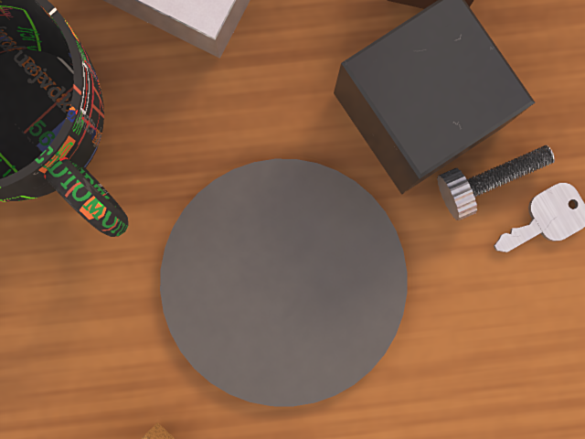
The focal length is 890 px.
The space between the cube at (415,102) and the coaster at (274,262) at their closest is 0.010 meters.
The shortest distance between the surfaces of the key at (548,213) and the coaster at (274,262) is 0.036 meters.
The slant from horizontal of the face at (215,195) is 0 deg.
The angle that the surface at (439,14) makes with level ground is 0 deg.
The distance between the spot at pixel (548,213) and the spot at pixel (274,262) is 0.110 meters.
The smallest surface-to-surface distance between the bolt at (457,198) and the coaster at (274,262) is 0.023 meters.
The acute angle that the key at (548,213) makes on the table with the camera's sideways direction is 29 deg.
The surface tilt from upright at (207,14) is 90 deg.
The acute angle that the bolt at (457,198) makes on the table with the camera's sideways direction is 24 deg.
